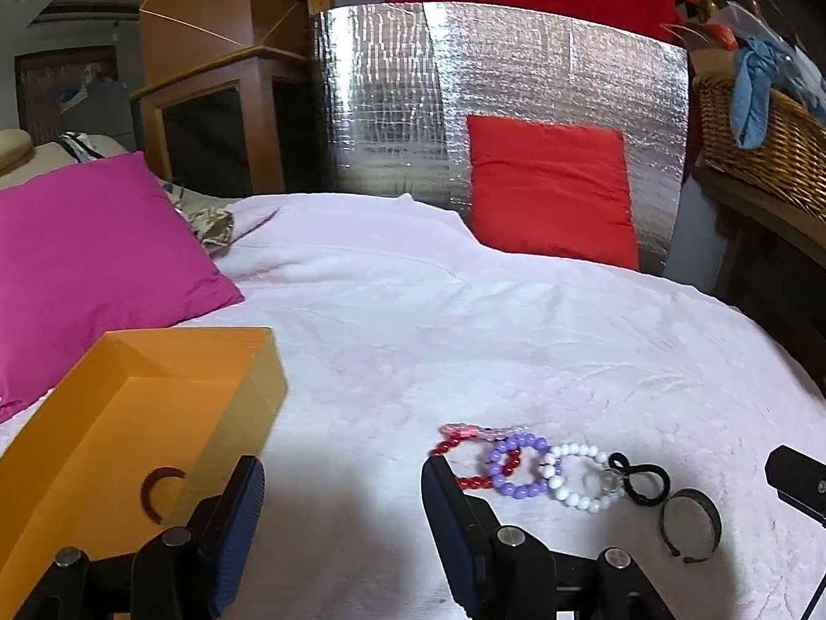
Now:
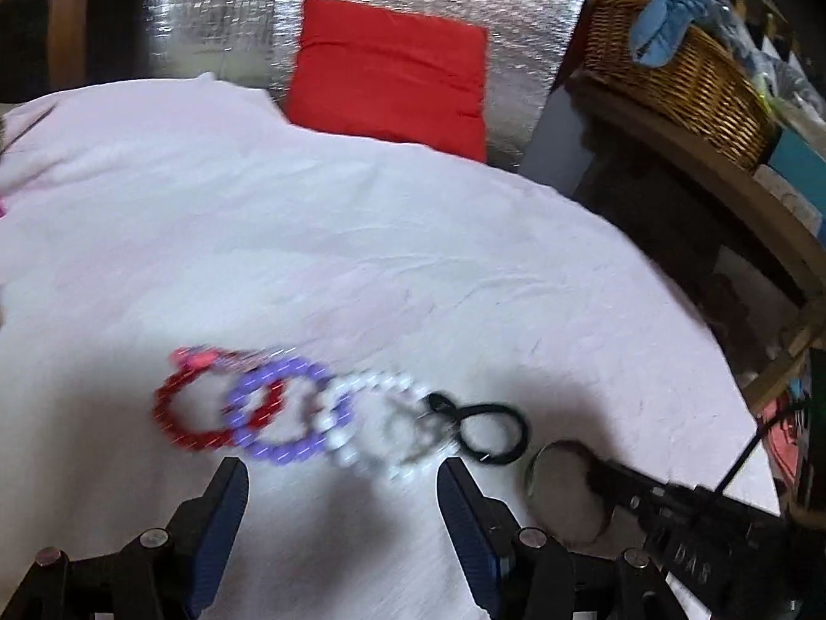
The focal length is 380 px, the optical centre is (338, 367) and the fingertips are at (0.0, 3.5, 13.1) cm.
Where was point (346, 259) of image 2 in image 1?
[550, 367]
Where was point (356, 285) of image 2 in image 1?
[559, 386]
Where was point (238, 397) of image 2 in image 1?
[495, 455]
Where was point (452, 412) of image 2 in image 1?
[622, 470]
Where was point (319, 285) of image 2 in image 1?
[535, 386]
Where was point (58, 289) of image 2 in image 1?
[335, 372]
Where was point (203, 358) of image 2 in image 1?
[467, 431]
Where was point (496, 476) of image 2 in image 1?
[646, 513]
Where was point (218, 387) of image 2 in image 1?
[477, 450]
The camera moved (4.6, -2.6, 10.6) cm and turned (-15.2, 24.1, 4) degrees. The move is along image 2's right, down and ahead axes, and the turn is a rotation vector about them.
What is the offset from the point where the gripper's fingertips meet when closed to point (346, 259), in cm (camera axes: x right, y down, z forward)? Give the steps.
Same point in image 1: (550, 367)
Lens distortion: too large to triangulate
Depth by eye ~ 26.0 cm
Right of the camera ~ 0.5 cm
Down from the camera ~ -7.6 cm
Offset = (right, down, depth) - fingertips = (0.5, -7.6, 26.0) - (0.0, 3.5, 13.1) = (0.5, -11.1, 12.9) cm
Would the fingertips close on that exact spot? no
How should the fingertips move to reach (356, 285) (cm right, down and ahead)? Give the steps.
Same point in image 1: (559, 386)
Lens distortion: too large to triangulate
Depth by eye ~ 24.4 cm
Right of the camera = (x - centre x) * depth / focal length = (356 - 338) * 24.4 / 380 = 1.2 cm
Down from the camera = (y - centre y) * depth / focal length = (285 - 367) * 24.4 / 380 = -5.3 cm
Offset = (right, down, depth) - fingertips = (1.2, -5.3, 24.4) - (0.0, 3.5, 13.1) = (1.2, -8.8, 11.3) cm
Would the fingertips close on that exact spot? no
